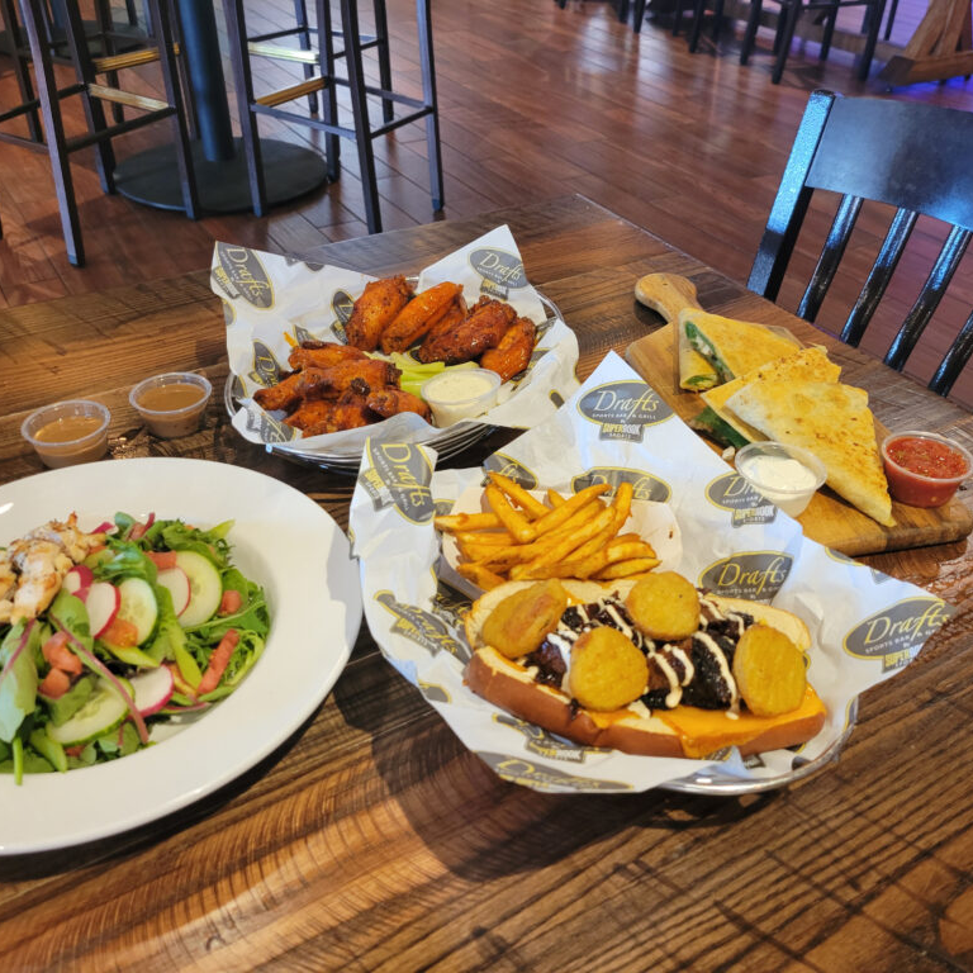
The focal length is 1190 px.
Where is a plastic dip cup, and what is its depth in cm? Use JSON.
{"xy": [782, 474], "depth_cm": 81.6}
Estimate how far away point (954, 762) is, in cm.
64.7
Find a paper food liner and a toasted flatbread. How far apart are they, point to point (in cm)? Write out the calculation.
Paper food liner: pixel (708, 556), depth: about 75.3 cm
Toasted flatbread: pixel (822, 433), depth: about 86.7 cm
Difference across the image: about 13.0 cm
Depth difference = 86.7 - 75.3 = 11.4 cm
Straight-line distance = sqrt(difference across the image^2 + depth difference^2) = sqrt(13.0^2 + 11.4^2) = 17.3 cm
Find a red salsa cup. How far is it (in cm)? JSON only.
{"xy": [924, 468], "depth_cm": 82.0}
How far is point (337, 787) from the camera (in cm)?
62.8
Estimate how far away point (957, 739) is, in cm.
65.9
